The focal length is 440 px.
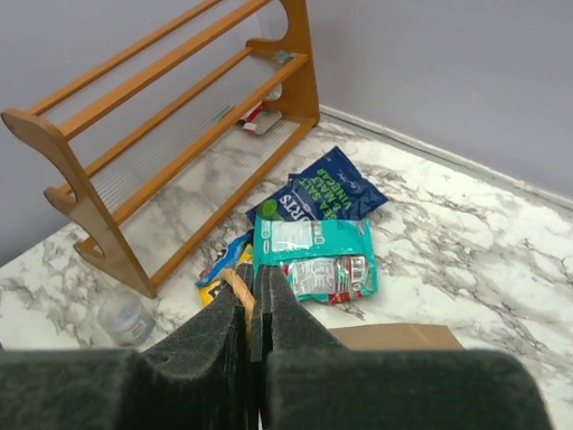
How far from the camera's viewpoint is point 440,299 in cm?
57.5

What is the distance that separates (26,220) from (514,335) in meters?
0.816

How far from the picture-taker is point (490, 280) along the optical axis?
0.583m

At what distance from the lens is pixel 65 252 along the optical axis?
762 mm

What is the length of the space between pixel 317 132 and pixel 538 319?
0.523m

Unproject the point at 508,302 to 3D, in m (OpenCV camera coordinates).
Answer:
(0.279, 0.111, 0.556)

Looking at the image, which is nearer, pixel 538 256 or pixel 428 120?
pixel 538 256

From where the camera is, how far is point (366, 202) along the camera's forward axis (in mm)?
676

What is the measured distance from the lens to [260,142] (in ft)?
2.924

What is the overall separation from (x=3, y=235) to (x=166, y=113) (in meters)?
0.387

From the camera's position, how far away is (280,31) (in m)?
0.826

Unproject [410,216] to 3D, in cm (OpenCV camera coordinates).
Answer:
(19.2, 0.3, 68.9)

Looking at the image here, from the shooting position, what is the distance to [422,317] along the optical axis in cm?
56.1

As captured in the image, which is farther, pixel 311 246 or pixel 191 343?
pixel 311 246

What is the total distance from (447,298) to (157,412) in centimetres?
59.0

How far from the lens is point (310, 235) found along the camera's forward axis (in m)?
0.627

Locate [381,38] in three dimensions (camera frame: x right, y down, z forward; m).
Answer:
(0.161, -0.300, 0.751)

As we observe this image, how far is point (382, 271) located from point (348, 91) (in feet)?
1.368

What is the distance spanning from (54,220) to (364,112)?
0.644 m

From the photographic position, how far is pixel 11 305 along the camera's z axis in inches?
27.33

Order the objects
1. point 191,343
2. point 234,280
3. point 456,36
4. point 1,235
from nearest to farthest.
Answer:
point 191,343 → point 234,280 → point 456,36 → point 1,235

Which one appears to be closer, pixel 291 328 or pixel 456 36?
pixel 291 328

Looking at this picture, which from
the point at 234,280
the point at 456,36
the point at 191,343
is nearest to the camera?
the point at 191,343
